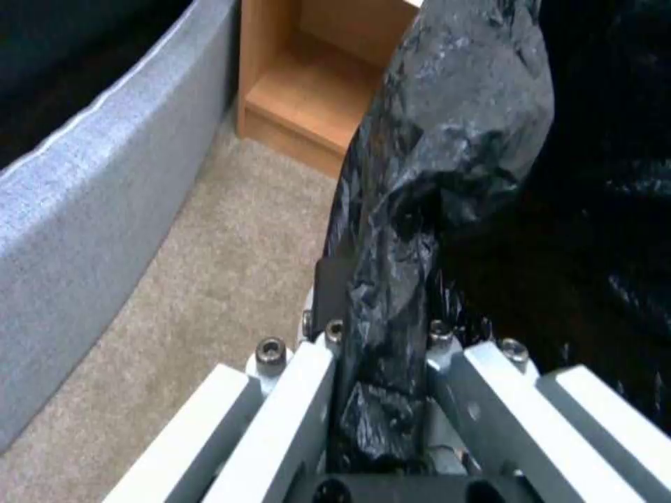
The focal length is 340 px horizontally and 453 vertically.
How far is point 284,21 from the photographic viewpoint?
703 millimetres

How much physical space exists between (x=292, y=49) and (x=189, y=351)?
1.803 ft

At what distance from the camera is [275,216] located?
0.591 m

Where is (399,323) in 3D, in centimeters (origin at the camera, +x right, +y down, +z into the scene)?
(1.7, 1.4, 9.1)

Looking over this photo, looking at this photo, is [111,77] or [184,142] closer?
[111,77]

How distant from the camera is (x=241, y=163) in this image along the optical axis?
0.634 meters

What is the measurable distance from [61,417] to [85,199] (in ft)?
0.599

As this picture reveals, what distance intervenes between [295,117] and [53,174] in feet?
1.329

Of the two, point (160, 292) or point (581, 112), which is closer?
point (581, 112)

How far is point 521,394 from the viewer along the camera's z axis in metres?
0.076

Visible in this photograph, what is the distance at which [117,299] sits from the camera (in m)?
0.423

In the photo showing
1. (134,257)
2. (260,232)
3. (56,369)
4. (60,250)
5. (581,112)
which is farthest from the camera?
(260,232)

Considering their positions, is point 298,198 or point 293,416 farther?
point 298,198

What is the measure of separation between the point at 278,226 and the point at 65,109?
12.21 inches

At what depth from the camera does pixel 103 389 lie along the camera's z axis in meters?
0.388

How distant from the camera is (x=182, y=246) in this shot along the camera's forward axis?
51.1 centimetres

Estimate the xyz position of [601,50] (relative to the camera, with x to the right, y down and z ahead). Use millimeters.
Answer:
(132, -75, 170)

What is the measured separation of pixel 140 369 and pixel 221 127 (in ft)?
1.277

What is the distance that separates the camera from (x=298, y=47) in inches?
30.54

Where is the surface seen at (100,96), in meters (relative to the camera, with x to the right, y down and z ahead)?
(-0.250, -0.123, 0.361)

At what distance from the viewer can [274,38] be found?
0.681 meters

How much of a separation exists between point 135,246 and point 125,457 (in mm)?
186

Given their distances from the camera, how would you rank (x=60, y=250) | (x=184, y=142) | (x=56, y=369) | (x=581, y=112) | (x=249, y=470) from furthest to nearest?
(x=184, y=142) > (x=56, y=369) > (x=60, y=250) > (x=581, y=112) > (x=249, y=470)
